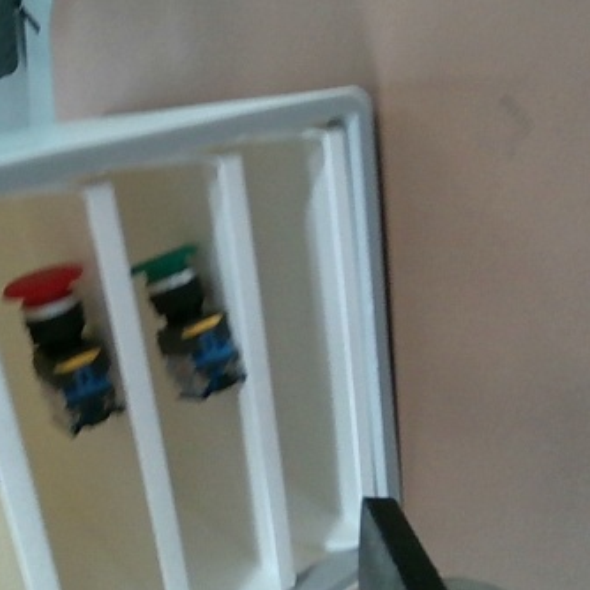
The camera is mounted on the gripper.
The end effector points straight at the green-capped button at (184, 324) after shifting 0.1 centimeters to the right and 2.1 centimeters up.
For the jaws to point directly at the red-capped button at (55, 347), the camera frame direction is up.
The along-axis distance from the fingertips to the red-capped button at (55, 347) works out to 16.7 centimeters.
Relative to the gripper, the red-capped button at (55, 347) is on the left.
Seen from the camera, the green-capped button at (184, 324) lies at a depth of 35.2 centimeters.
